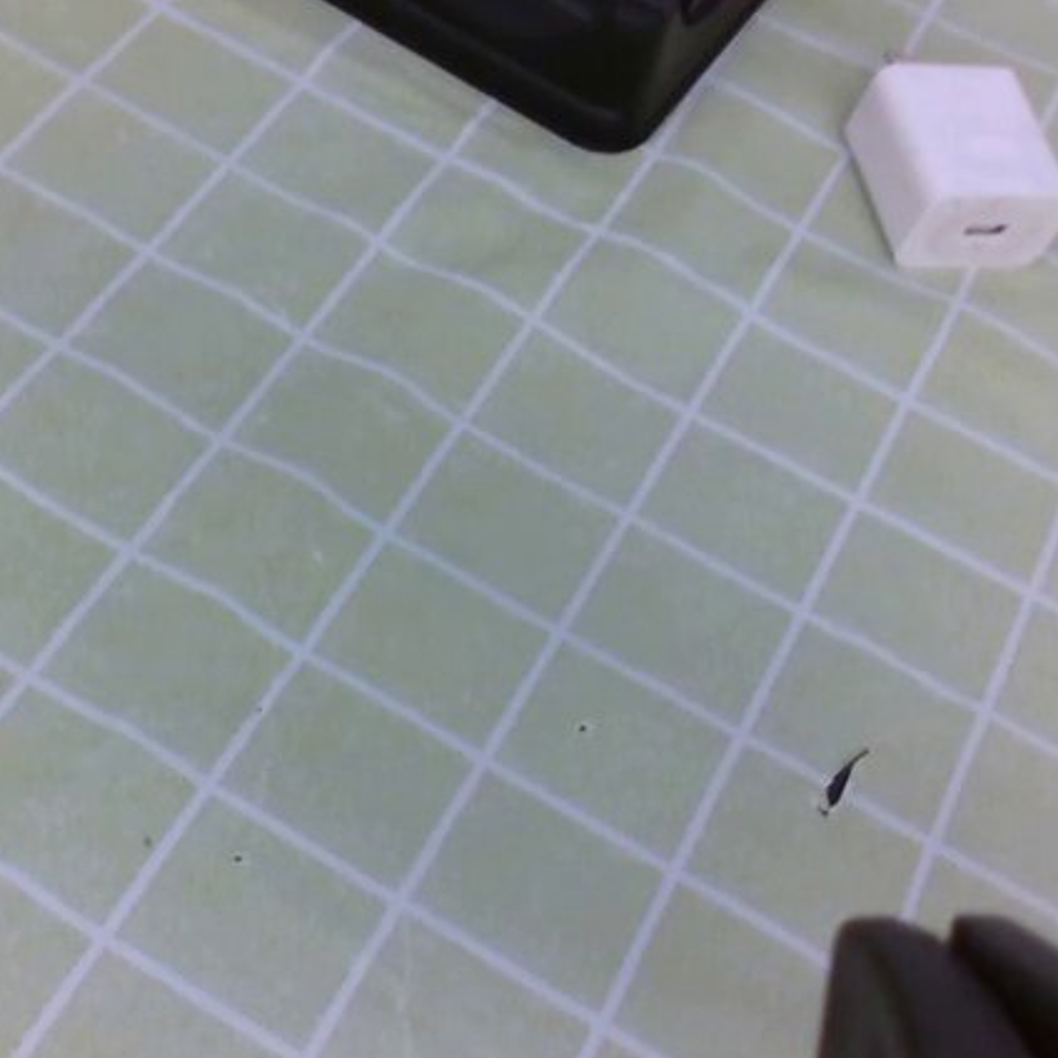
### Tell me the width of the white cube in the real world. Answer in cm.
5.0

